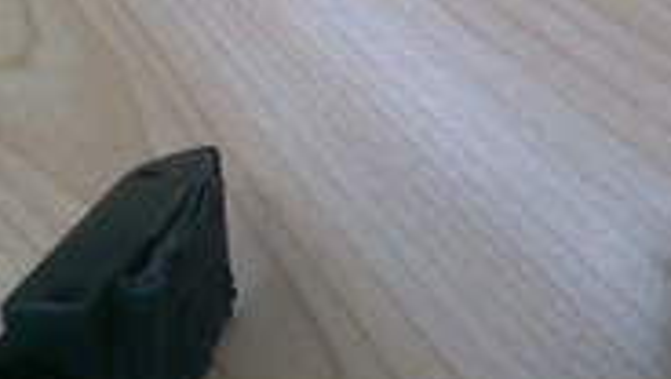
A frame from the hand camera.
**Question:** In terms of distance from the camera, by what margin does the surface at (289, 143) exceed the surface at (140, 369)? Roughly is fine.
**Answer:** 52 mm behind.

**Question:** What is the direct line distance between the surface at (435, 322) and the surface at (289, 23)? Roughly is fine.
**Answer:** Around 55 mm, point to point.

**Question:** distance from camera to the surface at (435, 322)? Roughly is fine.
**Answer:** About 105 mm from the camera.

